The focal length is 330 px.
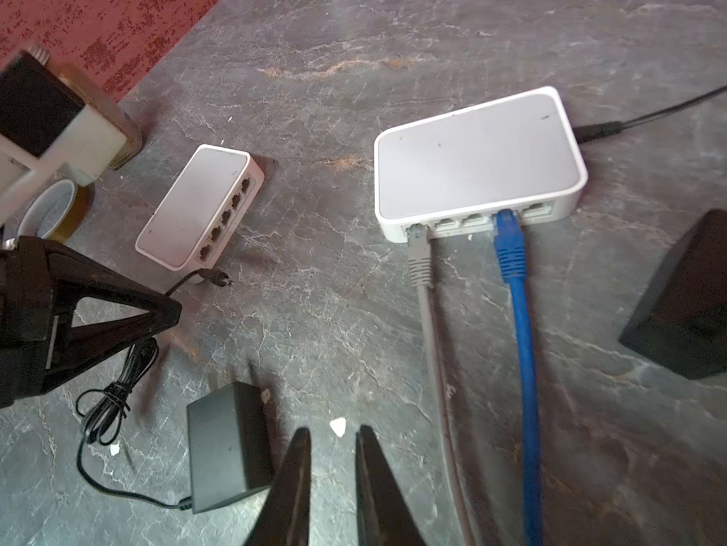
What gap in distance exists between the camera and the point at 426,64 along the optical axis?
26.1 centimetres

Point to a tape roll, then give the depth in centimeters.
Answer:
(54, 208), 33.0 centimeters

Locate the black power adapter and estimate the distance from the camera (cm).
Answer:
(228, 445), 16.3 cm

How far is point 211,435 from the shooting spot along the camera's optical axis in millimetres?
167

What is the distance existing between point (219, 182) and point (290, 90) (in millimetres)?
121

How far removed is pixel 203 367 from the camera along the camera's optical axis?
8.26 inches

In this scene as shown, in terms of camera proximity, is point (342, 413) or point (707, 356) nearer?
point (707, 356)

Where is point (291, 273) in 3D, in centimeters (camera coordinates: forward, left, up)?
(22.0, 5.0, 0.0)

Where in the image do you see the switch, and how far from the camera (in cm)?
(200, 208), 24.0 cm

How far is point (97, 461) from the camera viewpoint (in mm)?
204

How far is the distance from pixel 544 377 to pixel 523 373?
0.015 meters

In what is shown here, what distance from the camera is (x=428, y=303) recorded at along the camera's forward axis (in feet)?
0.561

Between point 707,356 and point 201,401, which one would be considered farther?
point 201,401

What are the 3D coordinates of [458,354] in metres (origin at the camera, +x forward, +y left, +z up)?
(0.172, -0.046, -0.038)

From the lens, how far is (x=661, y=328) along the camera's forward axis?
12.9 cm

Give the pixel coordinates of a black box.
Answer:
[719, 289]

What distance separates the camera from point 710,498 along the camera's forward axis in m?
0.132

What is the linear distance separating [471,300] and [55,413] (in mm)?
309

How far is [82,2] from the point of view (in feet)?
1.253

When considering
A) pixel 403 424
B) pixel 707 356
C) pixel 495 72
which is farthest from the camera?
pixel 495 72

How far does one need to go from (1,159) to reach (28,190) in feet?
0.046

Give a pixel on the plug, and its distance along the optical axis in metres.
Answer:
(215,279), 0.228 metres
